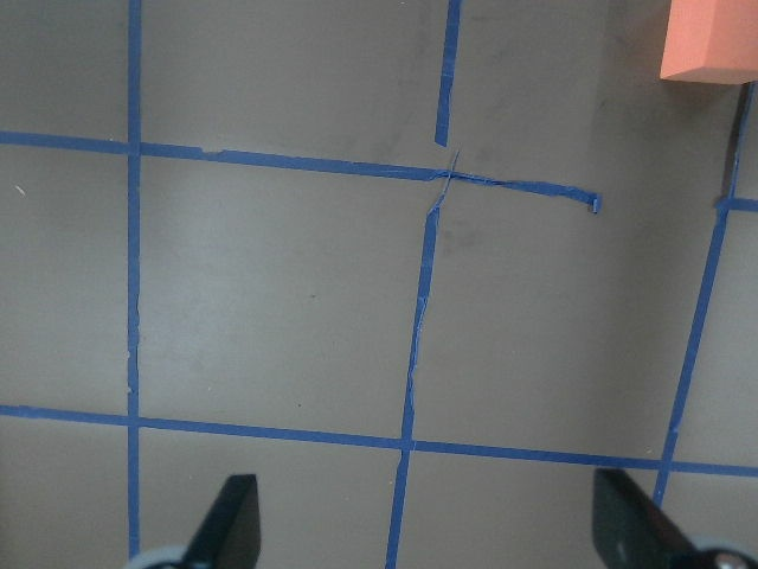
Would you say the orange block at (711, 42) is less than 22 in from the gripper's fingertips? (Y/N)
Y

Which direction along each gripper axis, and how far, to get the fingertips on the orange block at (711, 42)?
8.3 in right; 7.9 in up; 9.3 in forward

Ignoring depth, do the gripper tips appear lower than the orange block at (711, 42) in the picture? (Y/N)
Y

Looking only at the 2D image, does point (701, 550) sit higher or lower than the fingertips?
lower

